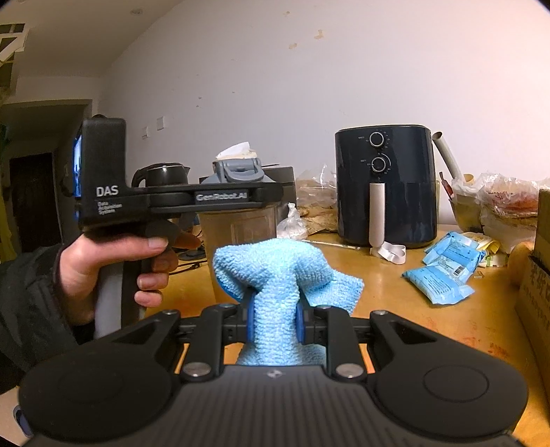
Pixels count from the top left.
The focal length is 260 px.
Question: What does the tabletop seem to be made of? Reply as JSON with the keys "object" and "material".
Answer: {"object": "tabletop", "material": "wood"}

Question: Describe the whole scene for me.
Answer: A black gripper reaches in over a table in a room with plain pale walls, with a crumpled cloth just beyond its jaws. On the table are a black appliance with a handle, several plastic bags and a blue packet. On the left, a hand holds the grip of another dark device.

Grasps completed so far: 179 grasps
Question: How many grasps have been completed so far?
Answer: 179 grasps have been completed so far.

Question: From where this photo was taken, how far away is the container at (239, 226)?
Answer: 25.5 centimetres

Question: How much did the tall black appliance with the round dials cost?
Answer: I can't tell what it cost from the photo.

